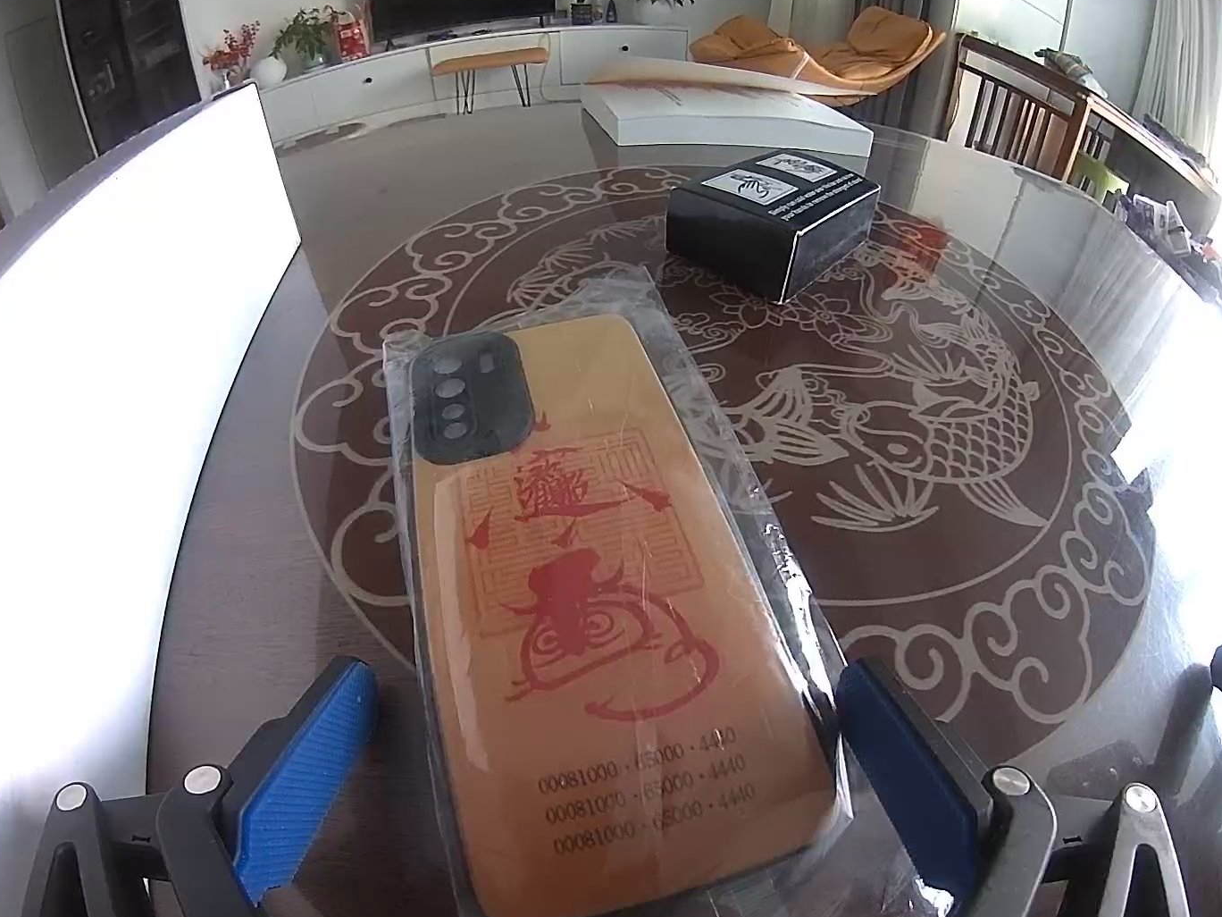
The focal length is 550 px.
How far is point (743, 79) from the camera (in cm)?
34.2
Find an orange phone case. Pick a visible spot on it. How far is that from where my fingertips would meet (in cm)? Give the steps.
Where the fingertips would meet: pixel (601, 651), depth ≈ 13.1 cm
Orange phone case: pixel (608, 602), depth ≈ 10.6 cm
Ahead = object depth − fingertip depth = 10.6 − 13.1 = -2.5 cm
Right of the fingertips ≈ 0.2 cm
Down from the fingertips ≈ -1.6 cm
Total distance = √(ahead² + right² + down²) = √((-2.5)² + 0.2² + (-1.6)²) = 3.0 cm
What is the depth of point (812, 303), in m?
0.198
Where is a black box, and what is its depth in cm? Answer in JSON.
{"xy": [774, 222], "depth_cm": 17.4}
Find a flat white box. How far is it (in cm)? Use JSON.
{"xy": [724, 115], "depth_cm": 30.2}
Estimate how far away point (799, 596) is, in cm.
12.2
